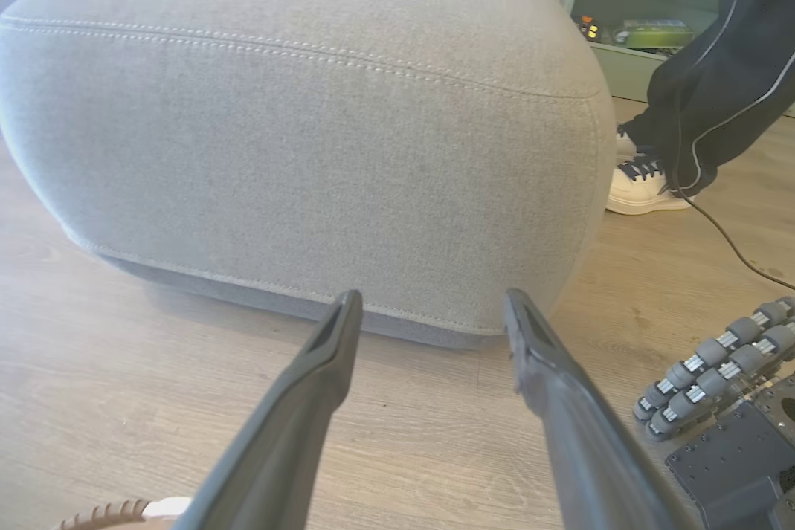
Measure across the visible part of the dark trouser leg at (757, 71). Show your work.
Real size ≈ 16.4 cm
Edges: (720, 35), (790, 103)
Apparent size = √((790 - 720)² + (103 - 35)²) = 98 px
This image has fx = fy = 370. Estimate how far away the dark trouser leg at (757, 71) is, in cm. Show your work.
Depth = focal length × real size / apparent size = 370 × 16.4 / 98 = 61.9 cm
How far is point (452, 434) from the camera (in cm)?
39.6
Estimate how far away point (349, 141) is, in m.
0.26
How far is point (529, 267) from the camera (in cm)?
30.5
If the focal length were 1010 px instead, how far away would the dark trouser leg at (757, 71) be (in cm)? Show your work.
Depth = focal length × real size / apparent size = 1010 × 16.4 / 98 = 169.0 cm
